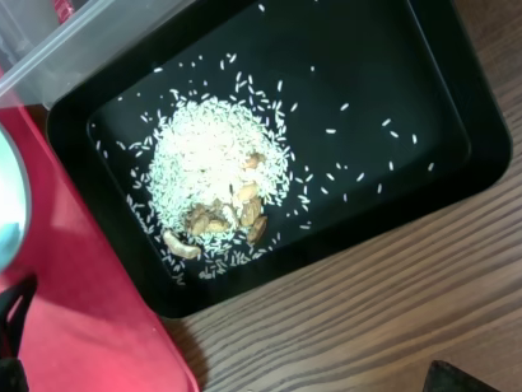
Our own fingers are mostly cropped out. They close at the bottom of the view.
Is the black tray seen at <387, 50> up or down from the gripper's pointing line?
up

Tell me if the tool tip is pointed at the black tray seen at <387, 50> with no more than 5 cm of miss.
Nope

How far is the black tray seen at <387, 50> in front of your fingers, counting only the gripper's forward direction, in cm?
22.4

